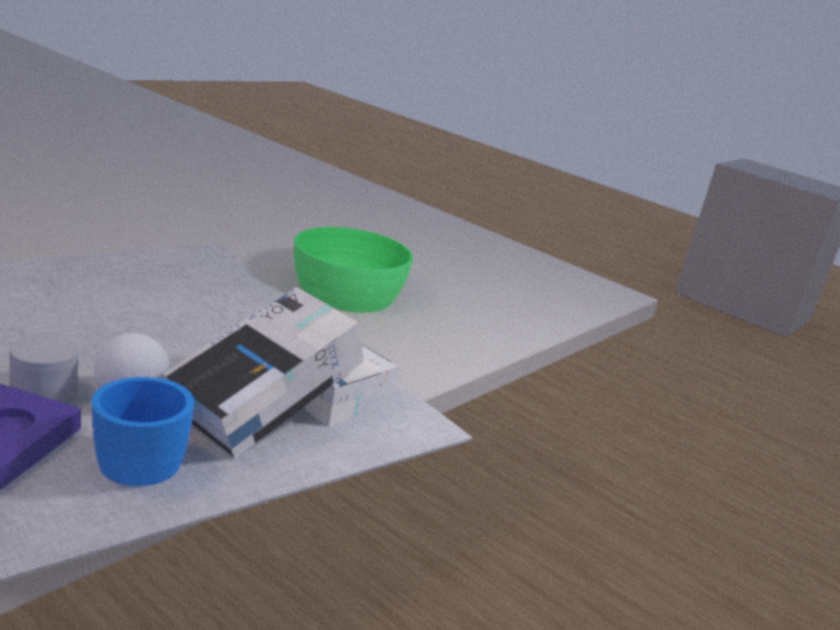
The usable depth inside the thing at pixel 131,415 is 5 cm.
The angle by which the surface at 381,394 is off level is 90°.
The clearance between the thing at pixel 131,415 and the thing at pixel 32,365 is 6 cm.
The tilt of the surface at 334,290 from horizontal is 74°.
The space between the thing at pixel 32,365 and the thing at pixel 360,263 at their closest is 28 cm.
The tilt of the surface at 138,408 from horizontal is 85°.
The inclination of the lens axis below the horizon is 23°.
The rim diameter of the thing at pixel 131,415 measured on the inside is 6 cm.
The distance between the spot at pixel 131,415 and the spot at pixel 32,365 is 8 cm.
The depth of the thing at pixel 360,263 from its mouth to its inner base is 5 cm.
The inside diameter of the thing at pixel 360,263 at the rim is 12 cm.
